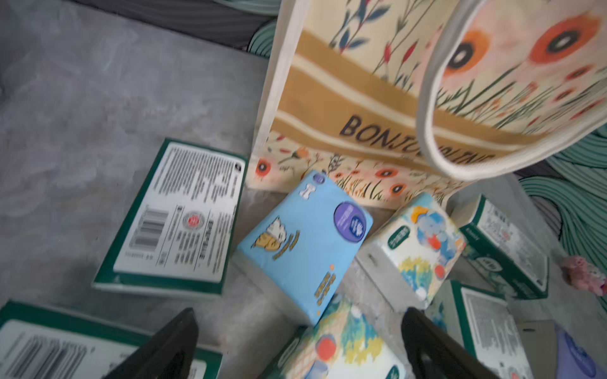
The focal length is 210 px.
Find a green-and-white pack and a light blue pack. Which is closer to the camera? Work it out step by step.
Green-and-white pack: at (169, 249), depth ≈ 17.3 cm
Light blue pack: at (296, 254), depth ≈ 20.9 cm
Comparison: 17.3 < 20.9
Answer: green-and-white pack
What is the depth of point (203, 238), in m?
0.185
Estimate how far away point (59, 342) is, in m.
0.131
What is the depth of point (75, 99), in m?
0.265
